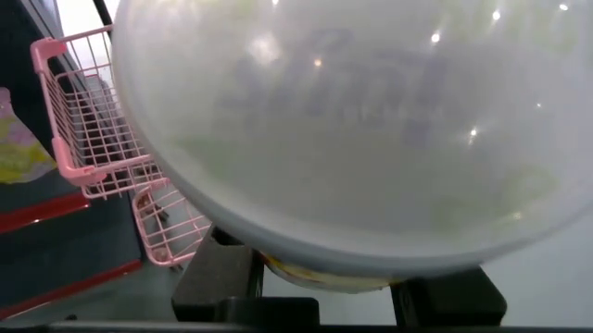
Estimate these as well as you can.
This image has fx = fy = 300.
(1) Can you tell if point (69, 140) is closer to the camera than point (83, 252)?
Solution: yes
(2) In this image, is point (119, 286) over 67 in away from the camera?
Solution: no
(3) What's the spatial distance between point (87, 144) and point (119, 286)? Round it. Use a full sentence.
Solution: From point (87, 144) to point (119, 286) it is 26 in.
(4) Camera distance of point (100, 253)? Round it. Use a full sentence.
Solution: As far as I can tell, point (100, 253) is 37 in from the camera.
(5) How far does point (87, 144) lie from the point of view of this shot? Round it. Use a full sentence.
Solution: In camera coordinates, point (87, 144) has a depth of 23 in.
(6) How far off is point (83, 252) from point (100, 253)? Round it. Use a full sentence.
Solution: Between point (100, 253) and point (83, 252), the distance is 2 in.
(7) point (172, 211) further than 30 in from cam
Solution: yes
